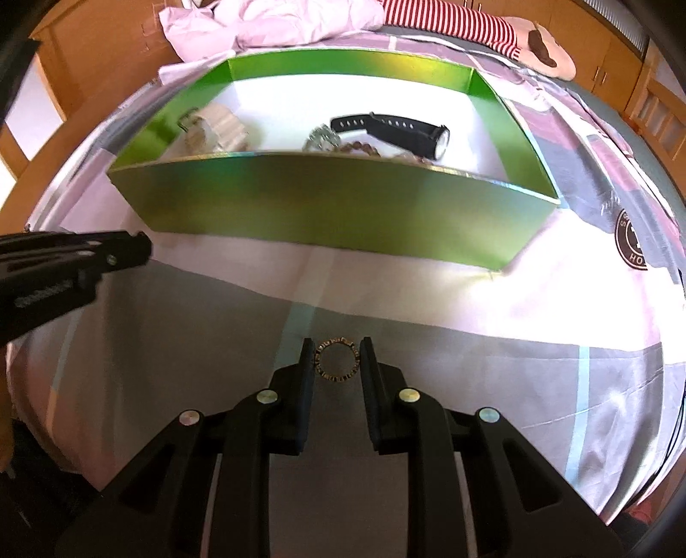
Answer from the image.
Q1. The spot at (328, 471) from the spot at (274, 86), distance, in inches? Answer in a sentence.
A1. The spot at (274, 86) lies at a distance from the spot at (328, 471) of about 13.9 in.

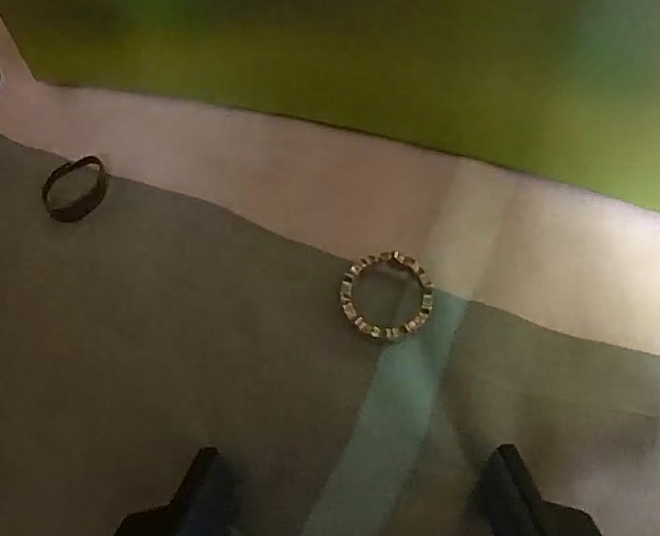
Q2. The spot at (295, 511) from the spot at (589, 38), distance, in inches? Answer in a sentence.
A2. The spot at (589, 38) lies at a distance from the spot at (295, 511) of about 4.7 in.

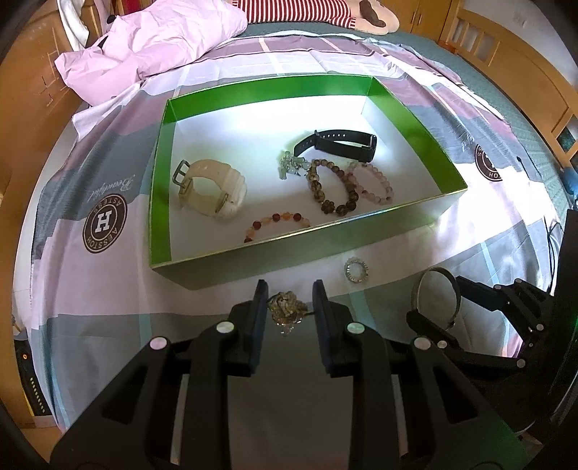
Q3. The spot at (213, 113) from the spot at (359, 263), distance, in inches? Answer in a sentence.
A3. The spot at (359, 263) lies at a distance from the spot at (213, 113) of about 9.6 in.

